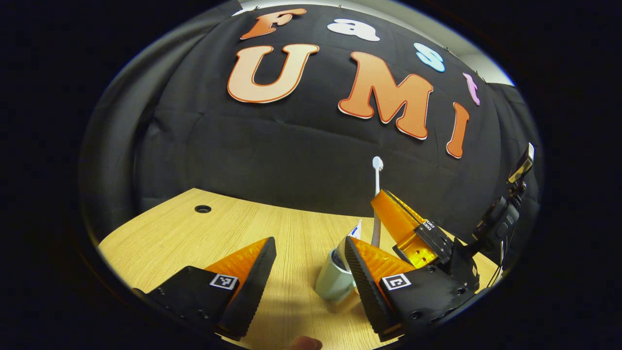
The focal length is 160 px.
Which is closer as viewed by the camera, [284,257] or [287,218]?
[284,257]

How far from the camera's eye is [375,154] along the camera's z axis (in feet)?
1.709

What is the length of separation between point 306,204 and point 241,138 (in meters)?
0.359

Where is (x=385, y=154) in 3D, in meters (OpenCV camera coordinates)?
(0.272, -0.109, 0.522)

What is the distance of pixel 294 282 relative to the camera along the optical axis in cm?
25.0

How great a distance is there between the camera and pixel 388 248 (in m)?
0.407

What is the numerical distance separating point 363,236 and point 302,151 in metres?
0.379

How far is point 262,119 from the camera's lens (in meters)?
0.462

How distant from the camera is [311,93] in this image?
17.23 inches

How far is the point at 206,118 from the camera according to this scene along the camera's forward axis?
0.440m

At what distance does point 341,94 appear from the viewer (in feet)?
1.445

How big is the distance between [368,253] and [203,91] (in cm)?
71.4

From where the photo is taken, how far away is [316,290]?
0.228 meters

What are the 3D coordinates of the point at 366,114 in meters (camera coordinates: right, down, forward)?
(0.188, -0.255, 0.467)

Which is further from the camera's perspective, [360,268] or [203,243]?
[203,243]

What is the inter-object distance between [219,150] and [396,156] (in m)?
0.660

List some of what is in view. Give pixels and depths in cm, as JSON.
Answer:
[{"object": "cup", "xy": [335, 279], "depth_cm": 18.9}, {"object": "light wood-grain desktop", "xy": [194, 233], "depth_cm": 30.4}]

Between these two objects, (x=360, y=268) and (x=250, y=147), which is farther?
(x=250, y=147)
